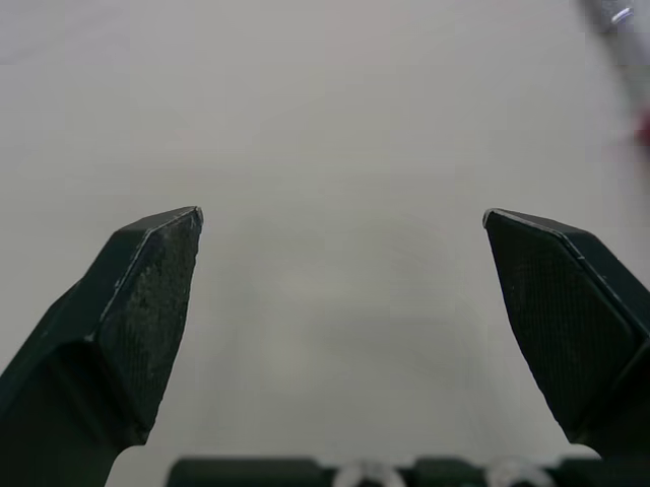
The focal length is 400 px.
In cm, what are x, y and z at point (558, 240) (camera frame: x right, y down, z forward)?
(4.1, 0.0, 6.9)

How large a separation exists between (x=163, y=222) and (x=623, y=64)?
196 millimetres

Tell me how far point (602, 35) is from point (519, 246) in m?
0.167

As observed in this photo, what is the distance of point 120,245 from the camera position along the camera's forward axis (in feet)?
0.218

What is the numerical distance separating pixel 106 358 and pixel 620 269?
0.260ft

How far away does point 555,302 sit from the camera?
0.229 feet

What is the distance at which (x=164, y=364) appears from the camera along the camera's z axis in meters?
0.073

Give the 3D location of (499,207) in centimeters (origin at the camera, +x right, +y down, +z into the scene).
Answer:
(5.0, -1.0, 11.5)

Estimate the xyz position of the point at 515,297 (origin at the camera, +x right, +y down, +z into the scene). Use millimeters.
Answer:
(40, 12, 84)

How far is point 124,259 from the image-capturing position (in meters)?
0.064

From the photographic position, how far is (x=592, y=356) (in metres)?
0.062

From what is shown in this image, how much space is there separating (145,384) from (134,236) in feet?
0.082

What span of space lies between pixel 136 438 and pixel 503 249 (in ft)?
0.269

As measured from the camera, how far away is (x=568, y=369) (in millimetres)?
67

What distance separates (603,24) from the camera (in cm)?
18.8

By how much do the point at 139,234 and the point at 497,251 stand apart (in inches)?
2.99

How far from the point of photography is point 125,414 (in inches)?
2.46

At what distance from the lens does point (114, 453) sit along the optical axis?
0.064 m
